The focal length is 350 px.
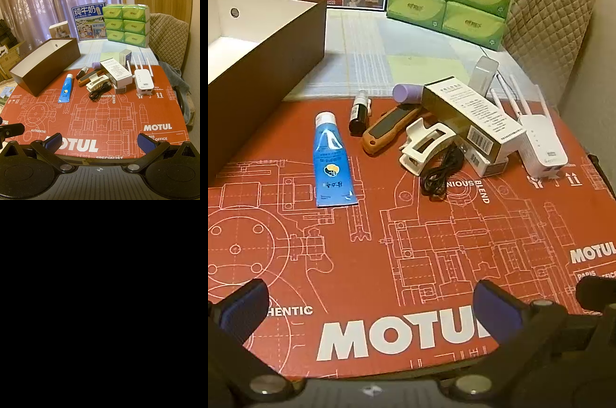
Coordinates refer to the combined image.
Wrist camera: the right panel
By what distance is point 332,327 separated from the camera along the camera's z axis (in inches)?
11.70

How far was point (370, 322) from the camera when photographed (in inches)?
12.14

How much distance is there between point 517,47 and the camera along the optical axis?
93.0 cm

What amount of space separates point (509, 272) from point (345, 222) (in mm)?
188

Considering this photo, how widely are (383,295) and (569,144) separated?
0.412m

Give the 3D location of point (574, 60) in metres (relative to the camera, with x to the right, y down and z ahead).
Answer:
(0.544, -0.461, 0.997)

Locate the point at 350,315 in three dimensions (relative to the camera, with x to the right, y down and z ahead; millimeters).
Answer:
(-55, 103, 309)

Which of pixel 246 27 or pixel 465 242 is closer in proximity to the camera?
pixel 465 242

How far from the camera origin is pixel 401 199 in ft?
1.338

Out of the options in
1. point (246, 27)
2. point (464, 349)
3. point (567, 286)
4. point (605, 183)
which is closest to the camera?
point (464, 349)

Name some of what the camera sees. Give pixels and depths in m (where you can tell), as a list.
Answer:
- red mat [380, 248]: 0.361 m
- black cable [442, 175]
- long carton [468, 114]: 0.436 m
- blue tube [331, 154]: 0.415 m
- small dark bottle [359, 114]: 0.459 m
- white hair clip [423, 142]: 0.453 m

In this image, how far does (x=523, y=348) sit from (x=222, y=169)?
410mm

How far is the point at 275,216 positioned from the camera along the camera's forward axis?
0.360 meters

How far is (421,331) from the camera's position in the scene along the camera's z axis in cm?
31.2

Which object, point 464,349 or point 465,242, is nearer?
point 464,349

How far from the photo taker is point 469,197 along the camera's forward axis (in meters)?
0.429

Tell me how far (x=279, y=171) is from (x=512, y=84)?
0.465 m

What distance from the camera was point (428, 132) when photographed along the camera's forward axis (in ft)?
1.492
